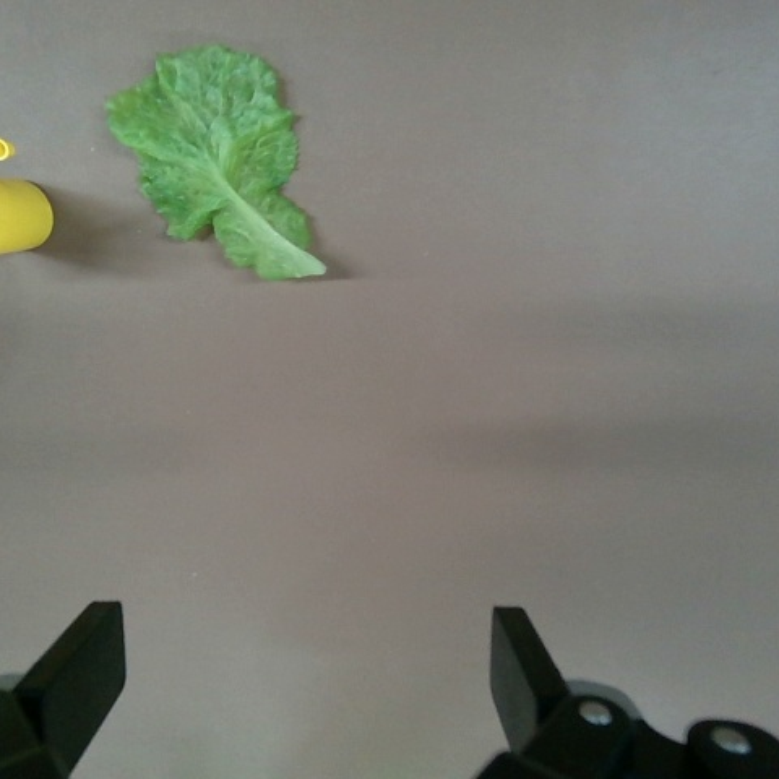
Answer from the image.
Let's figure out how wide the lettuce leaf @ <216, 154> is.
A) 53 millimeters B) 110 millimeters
B)
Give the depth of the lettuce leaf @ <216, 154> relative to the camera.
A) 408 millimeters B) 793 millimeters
A)
